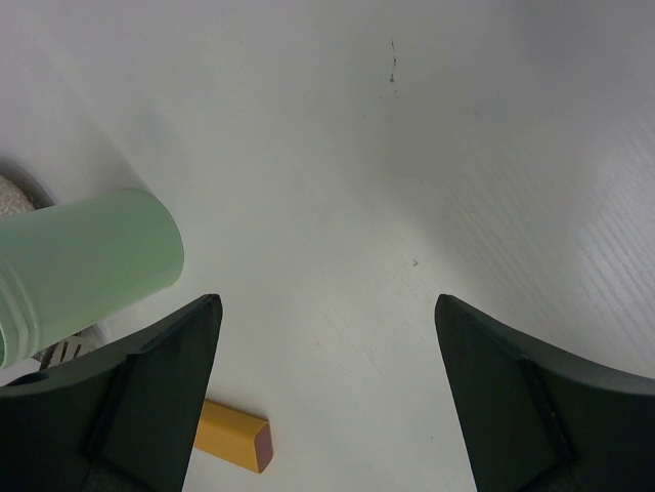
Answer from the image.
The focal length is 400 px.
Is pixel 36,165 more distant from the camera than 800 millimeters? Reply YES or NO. NO
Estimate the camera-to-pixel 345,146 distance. about 275 millimeters
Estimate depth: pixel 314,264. about 319 millimeters
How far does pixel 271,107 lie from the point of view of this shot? about 290 millimeters
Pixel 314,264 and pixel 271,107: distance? about 123 millimeters
